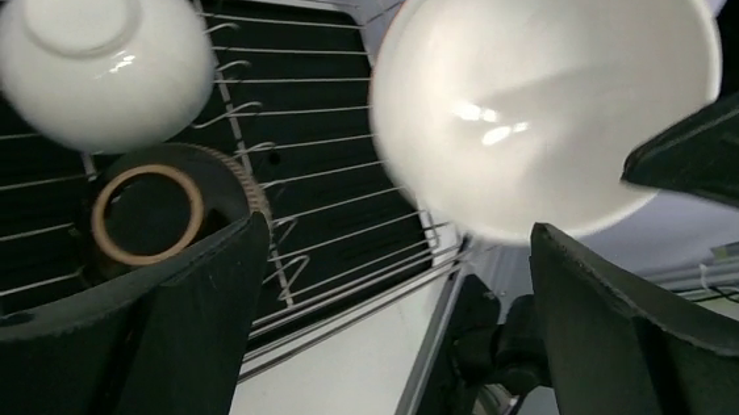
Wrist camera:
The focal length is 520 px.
Input: Taking the white bowl near <559, 42> as the fixed target, in which direction, right or left, must the rack near <296, 38> travel within the frame?
Output: Right.
Input: Toward the rack near <296, 38>: does the white bowl near <559, 42> go closer to the camera or farther from the camera?
Output: Farther.
